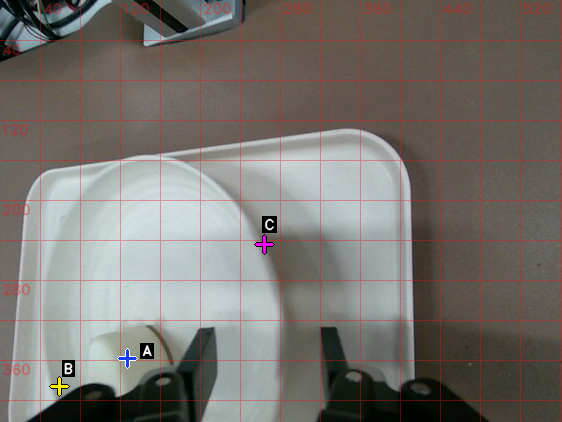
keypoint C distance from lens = 21 centimeters
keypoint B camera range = 24 centimeters
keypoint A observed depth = 20 centimeters
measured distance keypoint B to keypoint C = 17 centimeters
